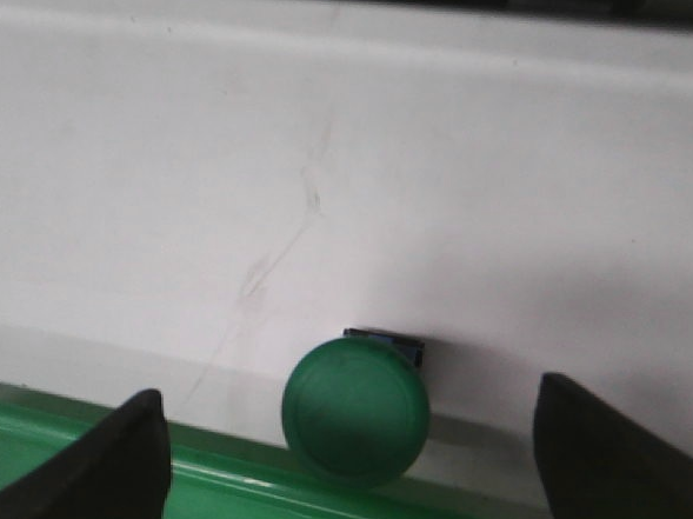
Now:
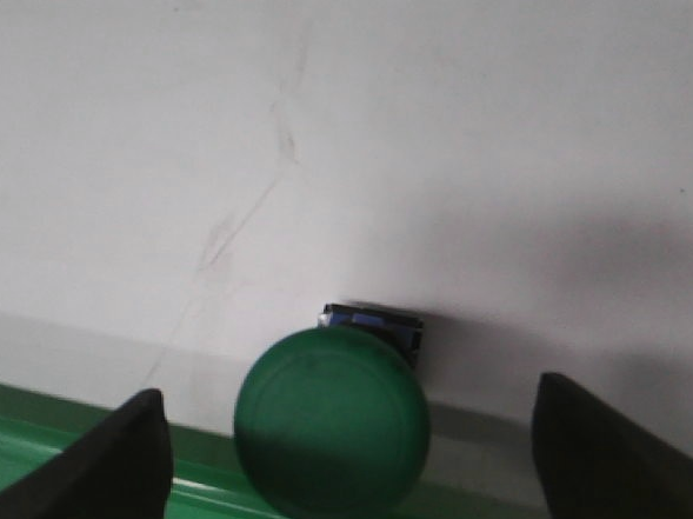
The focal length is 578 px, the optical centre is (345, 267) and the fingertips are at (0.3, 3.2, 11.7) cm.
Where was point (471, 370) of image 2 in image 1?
[465, 385]
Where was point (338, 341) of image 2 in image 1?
[361, 346]
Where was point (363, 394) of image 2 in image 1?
[379, 385]
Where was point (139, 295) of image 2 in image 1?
[186, 322]
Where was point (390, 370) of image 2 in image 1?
[400, 367]
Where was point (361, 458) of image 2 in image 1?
[377, 433]
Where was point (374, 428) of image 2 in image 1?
[388, 411]
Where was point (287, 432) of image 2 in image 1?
[322, 413]
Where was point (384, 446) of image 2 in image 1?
[394, 425]
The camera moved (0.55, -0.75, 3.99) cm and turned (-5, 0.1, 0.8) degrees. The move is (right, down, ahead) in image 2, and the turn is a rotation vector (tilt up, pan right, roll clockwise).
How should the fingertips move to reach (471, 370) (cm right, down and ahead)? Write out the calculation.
Match in image 1: (465, 385)
Lens distortion: small
With the camera's turn undone = (465, 385) rotated by (5, -0.1, -0.8) degrees = (464, 332)
Disparity in y = 332 - 370 = -38 px
Pixels from centre = 332 - 267 = 65 px
Depth = (focal length * move down - pixels from centre * move ahead) / disparity = (578 * (-0.75) - 65 * 3.99) / (-38) = (-433.5 - 259.35) / (-38) = -692.85 / (-38) = 18.2 cm
Right of the camera = (x - centre x) * depth / focal length = (471 - 345) * 18.2 / 578 = 4.0 cm
Down from the camera = (y - centre y) * depth / focal length = (370 - 267) * 18.2 / 578 = 3.2 cm
From the fingertips = (right, down, depth) - fingertips = (4.0, 3.2, 18.2) - (0.3, 3.2, 11.7) = (3.7, 0.0, 6.5) cm
Is that point where the fingertips would close? no
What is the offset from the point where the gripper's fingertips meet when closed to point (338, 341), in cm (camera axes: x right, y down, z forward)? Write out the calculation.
Match in image 1: (361, 346)
Lens distortion: small
With the camera's turn undone = (361, 346) rotated by (5, -0.1, -0.8) degrees = (361, 295)
Disparity in y = 295 - 341 = -46 px
Pixels from centre = 295 - 267 = 28 px
Depth = (focal length * move down - pixels from centre * move ahead) / disparity = (578 * (-0.75) - 28 * 3.99) / (-46) = (-433.5 - 111.72) / (-46) = -545.22 / (-46) = 11.9 cm
Right of the camera = (x - centre x) * depth / focal length = (338 - 345) * 11.9 / 578 = -0.1 cm
Down from the camera = (y - centre y) * depth / focal length = (341 - 267) * 11.9 / 578 = 1.5 cm
From the fingertips = (right, down, depth) - fingertips = (-0.1, 1.5, 11.9) - (0.3, 3.2, 11.7) = (-0.4, -1.7, 0.2) cm
Is that point where the fingertips would close? maybe
